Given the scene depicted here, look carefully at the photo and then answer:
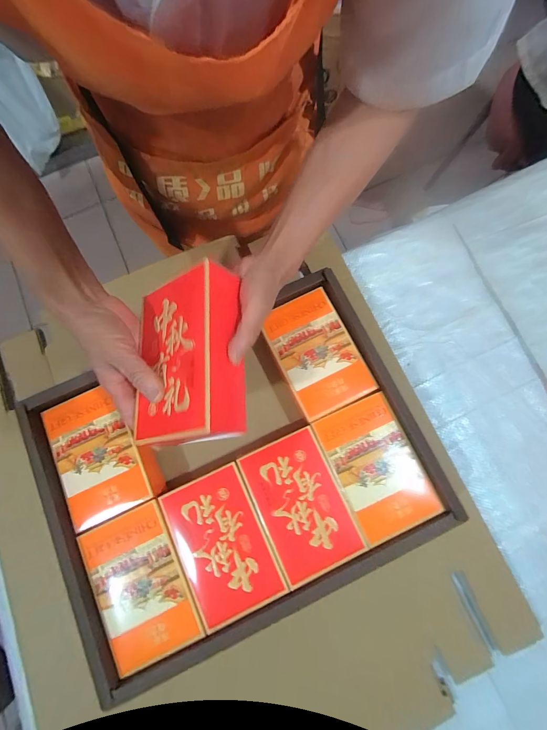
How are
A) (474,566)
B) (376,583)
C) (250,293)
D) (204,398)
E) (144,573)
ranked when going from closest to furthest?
(204,398) < (250,293) < (144,573) < (474,566) < (376,583)

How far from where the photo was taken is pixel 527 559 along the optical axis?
0.414m

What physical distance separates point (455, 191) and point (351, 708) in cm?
144.7

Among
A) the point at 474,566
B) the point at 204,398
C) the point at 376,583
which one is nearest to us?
the point at 204,398

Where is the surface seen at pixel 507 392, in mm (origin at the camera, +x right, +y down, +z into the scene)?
(342, 40, 458)

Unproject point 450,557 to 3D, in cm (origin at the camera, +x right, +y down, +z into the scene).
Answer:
(23.2, 25.2, 41.1)

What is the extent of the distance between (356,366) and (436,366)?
0.156 m

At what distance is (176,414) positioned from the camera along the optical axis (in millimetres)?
261

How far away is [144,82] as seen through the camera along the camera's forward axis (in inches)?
8.67

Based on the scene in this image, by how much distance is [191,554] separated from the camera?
1.161 feet

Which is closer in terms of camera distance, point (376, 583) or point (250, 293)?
point (250, 293)

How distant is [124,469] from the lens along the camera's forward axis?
375mm

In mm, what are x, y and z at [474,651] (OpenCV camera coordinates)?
(246, 350, 383)

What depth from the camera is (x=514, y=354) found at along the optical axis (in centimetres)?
46.7

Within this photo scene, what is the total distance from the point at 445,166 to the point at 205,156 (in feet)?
3.824

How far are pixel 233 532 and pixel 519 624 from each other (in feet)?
1.206

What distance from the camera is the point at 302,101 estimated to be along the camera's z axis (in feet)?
1.345

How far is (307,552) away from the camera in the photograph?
0.355 meters

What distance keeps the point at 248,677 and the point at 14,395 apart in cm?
53.3

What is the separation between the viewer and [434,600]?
15.97 inches

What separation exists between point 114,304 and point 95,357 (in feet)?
0.188

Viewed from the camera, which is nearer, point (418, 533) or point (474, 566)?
point (418, 533)
